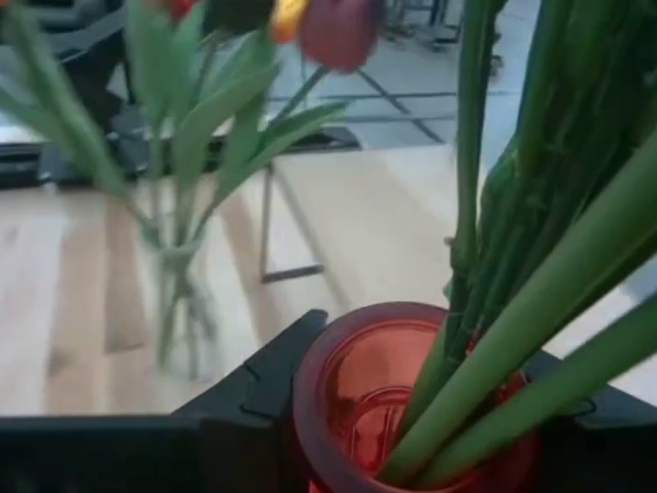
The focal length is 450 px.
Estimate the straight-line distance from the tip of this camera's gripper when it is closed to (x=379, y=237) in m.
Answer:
0.21

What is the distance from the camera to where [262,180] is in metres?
0.64

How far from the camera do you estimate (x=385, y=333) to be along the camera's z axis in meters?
0.09

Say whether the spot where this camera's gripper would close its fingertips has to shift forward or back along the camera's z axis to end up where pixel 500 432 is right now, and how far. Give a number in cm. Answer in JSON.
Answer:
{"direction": "back", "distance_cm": 4.6}

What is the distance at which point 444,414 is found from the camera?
0.07 meters

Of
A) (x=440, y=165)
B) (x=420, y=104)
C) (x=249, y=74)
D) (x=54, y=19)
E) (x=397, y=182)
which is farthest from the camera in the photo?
(x=420, y=104)

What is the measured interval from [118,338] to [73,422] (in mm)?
411

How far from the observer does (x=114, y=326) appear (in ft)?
1.36

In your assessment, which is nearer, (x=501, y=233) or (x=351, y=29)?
(x=501, y=233)

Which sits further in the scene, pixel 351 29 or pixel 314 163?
pixel 314 163

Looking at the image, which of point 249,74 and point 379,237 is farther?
point 379,237

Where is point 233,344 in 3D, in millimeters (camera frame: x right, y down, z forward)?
(-87, 90, 414)

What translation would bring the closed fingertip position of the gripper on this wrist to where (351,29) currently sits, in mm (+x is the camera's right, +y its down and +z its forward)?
(-5, -115, 87)

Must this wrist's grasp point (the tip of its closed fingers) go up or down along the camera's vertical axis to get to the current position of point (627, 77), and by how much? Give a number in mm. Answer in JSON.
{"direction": "up", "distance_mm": 38}

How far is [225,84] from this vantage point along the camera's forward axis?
9.16 inches

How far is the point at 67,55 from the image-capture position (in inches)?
19.29

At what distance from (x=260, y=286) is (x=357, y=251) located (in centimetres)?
19.6

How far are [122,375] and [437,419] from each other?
373 mm

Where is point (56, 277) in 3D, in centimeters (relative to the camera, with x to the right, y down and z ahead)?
(-27.3, 3.1, 45.4)

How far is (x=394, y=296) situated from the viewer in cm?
27.4

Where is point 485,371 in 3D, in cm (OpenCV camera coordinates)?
(2.2, 1.7, 6.0)

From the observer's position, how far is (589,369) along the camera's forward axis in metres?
0.05

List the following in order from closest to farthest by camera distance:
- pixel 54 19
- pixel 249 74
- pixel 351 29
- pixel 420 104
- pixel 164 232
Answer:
pixel 351 29 → pixel 249 74 → pixel 164 232 → pixel 54 19 → pixel 420 104

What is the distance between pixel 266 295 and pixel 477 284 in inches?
16.11

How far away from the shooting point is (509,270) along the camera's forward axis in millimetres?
64

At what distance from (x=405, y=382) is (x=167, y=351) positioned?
0.34 metres

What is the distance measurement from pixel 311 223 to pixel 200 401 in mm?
262
